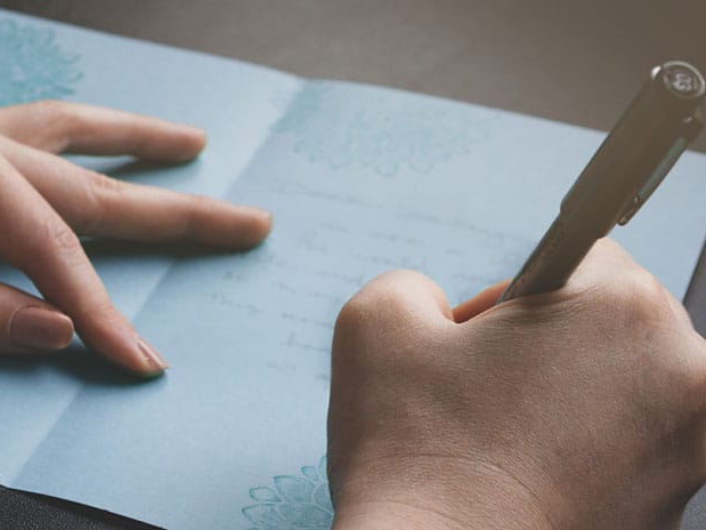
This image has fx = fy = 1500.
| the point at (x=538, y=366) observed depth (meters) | 0.389 |
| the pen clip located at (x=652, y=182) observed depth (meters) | 0.378 |
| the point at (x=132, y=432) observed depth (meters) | 0.443 |
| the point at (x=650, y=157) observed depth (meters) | 0.363 |
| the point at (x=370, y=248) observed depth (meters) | 0.514 |
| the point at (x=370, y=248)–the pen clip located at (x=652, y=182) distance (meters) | 0.149 |
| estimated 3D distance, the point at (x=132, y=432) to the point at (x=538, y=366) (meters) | 0.123 |
